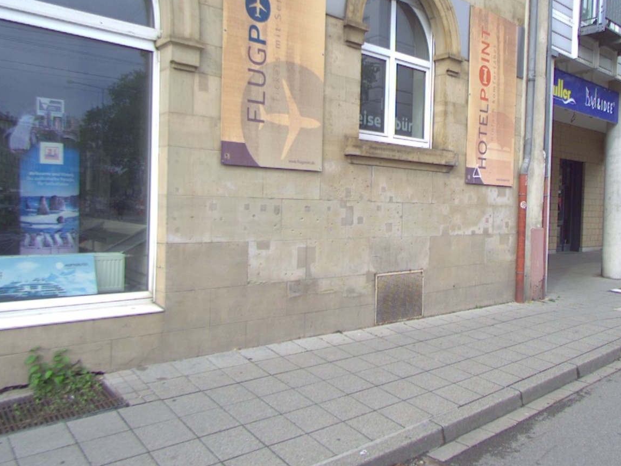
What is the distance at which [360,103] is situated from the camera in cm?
557

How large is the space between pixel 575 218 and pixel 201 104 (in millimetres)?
16587

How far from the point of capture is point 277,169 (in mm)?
5011

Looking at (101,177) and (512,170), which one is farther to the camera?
(512,170)

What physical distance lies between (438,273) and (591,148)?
13987mm

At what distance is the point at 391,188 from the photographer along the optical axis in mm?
5910

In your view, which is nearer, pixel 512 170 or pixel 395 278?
pixel 395 278

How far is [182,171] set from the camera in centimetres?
443

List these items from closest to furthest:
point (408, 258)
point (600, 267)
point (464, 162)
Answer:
point (408, 258), point (464, 162), point (600, 267)

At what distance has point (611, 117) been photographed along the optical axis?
10.4 metres

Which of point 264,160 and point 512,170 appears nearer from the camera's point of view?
point 264,160

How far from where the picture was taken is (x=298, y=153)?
5.12 m

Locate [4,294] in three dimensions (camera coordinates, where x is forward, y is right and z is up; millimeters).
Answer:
(4050, -2199, -423)

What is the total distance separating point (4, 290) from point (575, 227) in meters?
17.8

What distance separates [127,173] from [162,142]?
1.20ft

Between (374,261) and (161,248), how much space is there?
2.33 m

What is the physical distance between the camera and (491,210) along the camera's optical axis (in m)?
7.08

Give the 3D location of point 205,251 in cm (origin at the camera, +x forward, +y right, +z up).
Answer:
(462, -88, -15)

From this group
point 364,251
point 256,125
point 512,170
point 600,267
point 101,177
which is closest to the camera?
point 101,177

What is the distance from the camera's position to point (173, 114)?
4.35 meters

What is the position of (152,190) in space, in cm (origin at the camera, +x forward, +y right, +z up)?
(451, -129, 34)

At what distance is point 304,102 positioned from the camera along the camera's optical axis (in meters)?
5.12

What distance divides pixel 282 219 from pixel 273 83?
1216mm
